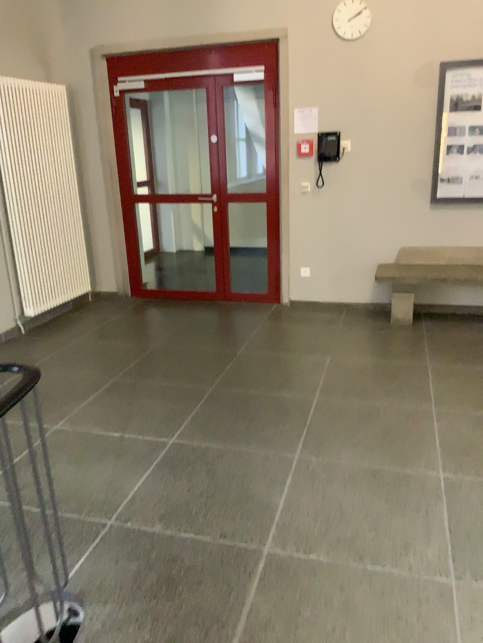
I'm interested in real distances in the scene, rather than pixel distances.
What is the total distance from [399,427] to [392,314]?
5.80 feet

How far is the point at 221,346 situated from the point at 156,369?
63 cm

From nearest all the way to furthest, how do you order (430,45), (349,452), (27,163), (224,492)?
(224,492) → (349,452) → (430,45) → (27,163)

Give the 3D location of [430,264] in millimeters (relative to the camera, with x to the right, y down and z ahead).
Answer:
(1665, -446, 4715)

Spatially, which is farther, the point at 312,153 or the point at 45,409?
the point at 312,153

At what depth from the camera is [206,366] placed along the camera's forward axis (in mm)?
3928

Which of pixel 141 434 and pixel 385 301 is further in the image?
pixel 385 301

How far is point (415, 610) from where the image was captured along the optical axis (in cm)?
181

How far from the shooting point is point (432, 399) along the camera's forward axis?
3.29 m

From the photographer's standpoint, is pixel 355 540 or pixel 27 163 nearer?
pixel 355 540

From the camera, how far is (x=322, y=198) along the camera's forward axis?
491 cm

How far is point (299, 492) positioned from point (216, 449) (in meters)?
0.56

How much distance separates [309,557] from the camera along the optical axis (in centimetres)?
205

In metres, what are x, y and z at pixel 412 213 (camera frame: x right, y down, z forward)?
(1.52, -0.89, 4.73)

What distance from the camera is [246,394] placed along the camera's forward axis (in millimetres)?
3465

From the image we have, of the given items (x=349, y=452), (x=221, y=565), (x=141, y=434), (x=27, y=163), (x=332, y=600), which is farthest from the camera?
(x=27, y=163)

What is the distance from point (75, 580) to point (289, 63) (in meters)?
4.26

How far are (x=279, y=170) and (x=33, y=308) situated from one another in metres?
2.56

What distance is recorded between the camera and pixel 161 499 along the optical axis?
2426 millimetres

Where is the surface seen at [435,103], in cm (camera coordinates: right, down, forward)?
(160, -174, 442)

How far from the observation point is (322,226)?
4.98m

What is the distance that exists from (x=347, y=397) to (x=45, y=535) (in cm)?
199

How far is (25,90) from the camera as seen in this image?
4.53m
